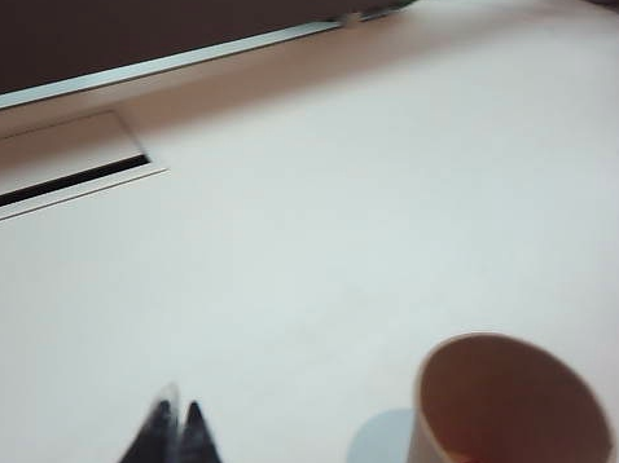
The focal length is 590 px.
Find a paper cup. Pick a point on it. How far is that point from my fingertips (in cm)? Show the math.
Where the fingertips would meet: at (176, 425), depth ~ 9.5 cm
Paper cup: at (503, 408), depth ~ 27.3 cm
Ahead = object depth - fingertip depth = 27.3 - 9.5 = 17.8 cm
Right of the fingertips ~ 13.4 cm
Down from the fingertips ~ 6.3 cm
Straight-line distance = sqrt(ahead**2 + right**2 + down**2) = sqrt(17.8**2 + 13.4**2 + 6.3**2) = 23.2 cm
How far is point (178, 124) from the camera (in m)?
0.54
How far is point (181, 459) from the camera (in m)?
0.08
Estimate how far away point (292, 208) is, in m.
0.46
